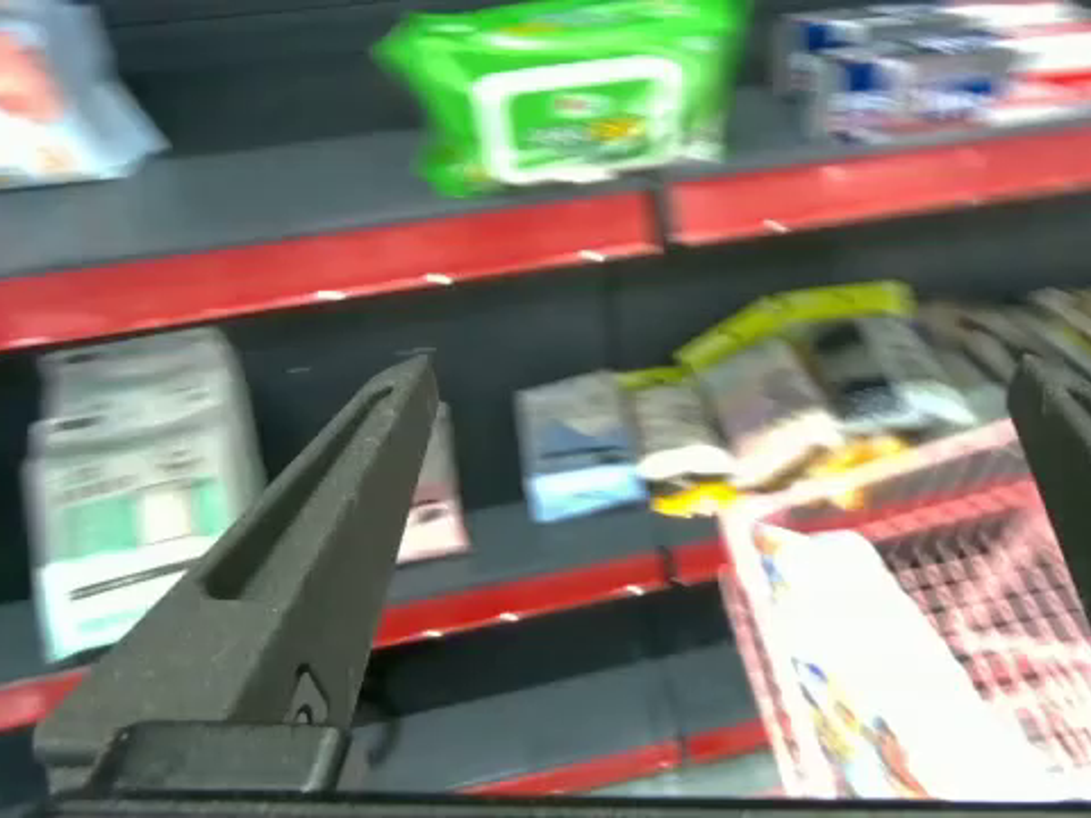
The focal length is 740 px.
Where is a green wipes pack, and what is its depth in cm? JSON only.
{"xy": [562, 85], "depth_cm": 43.8}
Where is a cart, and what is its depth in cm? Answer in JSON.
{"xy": [983, 566], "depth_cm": 74.2}
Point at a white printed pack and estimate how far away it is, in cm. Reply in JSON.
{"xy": [848, 669], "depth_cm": 47.8}
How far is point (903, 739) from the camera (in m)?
0.44
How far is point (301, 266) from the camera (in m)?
0.47
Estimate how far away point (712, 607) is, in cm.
116.7
